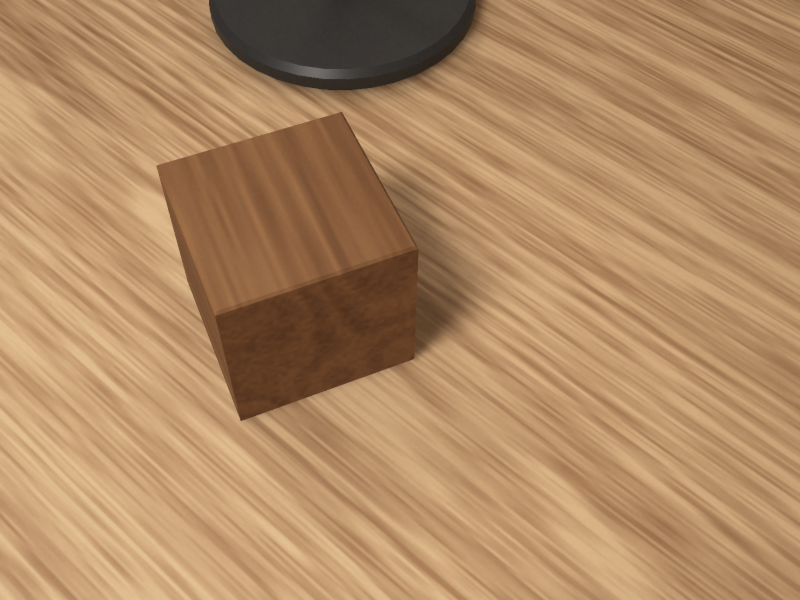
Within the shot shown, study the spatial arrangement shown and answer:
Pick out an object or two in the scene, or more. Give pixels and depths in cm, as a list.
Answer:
- cube (294,262): 20.3 cm

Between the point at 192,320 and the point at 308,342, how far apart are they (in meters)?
0.044

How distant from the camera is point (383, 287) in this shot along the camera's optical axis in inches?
8.34

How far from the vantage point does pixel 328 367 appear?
228 mm

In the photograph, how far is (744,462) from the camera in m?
0.226

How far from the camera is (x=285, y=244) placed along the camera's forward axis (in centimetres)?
20.6

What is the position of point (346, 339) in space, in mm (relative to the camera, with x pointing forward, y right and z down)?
(222, -12, 9)

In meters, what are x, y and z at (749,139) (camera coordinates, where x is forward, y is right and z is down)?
(0.286, 0.100, -0.046)

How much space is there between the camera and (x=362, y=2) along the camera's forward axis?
0.307m

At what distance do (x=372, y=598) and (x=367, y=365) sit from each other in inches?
2.11

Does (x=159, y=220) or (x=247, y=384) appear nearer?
(x=247, y=384)

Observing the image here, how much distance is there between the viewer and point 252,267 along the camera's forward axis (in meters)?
0.202

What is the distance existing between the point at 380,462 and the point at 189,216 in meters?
0.069

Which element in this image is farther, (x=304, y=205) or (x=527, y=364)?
(x=527, y=364)

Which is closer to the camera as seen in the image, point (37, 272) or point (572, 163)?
point (37, 272)

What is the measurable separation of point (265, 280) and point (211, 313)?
1.4cm

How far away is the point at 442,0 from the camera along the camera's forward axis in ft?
1.011

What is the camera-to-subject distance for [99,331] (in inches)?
9.65
